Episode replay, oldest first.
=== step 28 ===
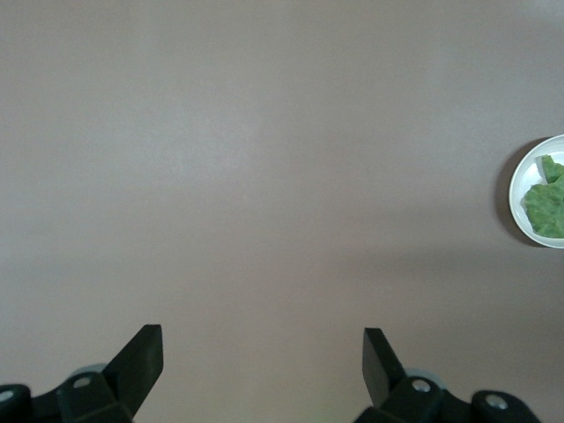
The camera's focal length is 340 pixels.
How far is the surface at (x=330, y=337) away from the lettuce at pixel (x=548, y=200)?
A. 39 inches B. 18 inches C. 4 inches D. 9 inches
B. 18 inches

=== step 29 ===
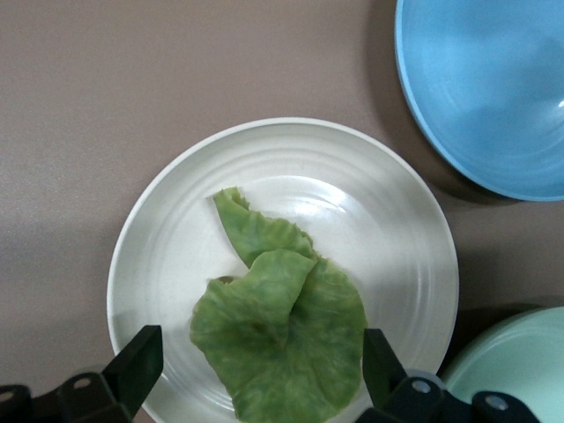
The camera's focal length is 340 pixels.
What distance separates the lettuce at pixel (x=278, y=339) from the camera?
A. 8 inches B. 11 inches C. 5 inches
A. 8 inches

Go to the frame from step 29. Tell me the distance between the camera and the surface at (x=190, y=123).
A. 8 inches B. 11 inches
A. 8 inches

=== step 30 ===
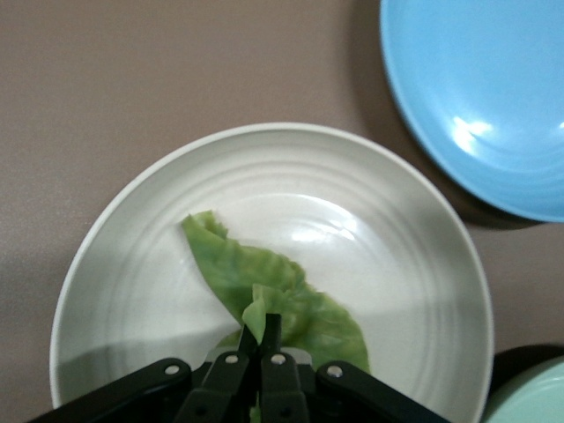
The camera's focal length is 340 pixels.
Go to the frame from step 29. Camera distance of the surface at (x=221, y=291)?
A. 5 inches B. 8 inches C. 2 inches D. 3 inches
B. 8 inches

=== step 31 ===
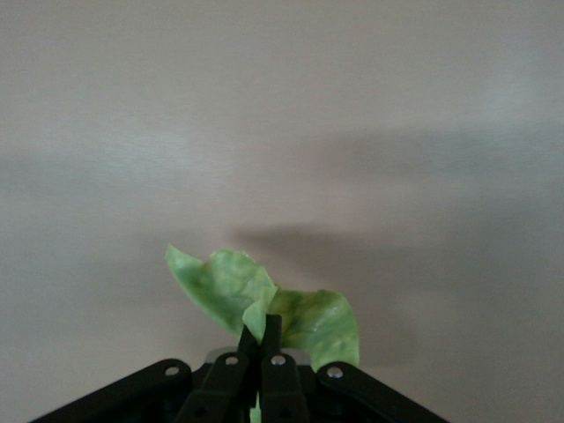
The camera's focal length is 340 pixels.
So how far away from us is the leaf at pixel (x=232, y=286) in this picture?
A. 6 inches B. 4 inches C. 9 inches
A. 6 inches

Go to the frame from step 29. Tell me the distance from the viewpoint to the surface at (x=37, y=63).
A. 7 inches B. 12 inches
A. 7 inches

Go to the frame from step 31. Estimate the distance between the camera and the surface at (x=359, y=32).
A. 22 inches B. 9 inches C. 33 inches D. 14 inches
B. 9 inches

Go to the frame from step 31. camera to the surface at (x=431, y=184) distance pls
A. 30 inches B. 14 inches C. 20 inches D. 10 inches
D. 10 inches

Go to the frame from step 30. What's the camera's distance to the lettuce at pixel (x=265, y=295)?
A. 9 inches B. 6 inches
B. 6 inches

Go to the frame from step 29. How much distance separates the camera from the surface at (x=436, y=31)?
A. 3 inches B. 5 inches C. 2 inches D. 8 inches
D. 8 inches

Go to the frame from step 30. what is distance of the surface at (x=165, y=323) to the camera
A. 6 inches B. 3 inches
A. 6 inches

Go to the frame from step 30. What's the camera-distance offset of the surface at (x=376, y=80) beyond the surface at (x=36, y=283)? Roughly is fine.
1 inch

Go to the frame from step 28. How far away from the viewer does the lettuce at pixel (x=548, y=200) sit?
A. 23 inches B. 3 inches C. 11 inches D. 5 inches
A. 23 inches

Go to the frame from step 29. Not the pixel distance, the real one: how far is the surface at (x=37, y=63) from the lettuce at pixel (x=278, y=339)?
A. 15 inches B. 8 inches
B. 8 inches

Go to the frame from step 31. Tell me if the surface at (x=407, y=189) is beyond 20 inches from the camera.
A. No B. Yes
A. No

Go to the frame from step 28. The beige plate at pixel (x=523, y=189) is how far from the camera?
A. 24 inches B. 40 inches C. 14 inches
A. 24 inches

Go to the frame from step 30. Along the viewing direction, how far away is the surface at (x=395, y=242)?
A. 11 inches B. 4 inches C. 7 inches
C. 7 inches

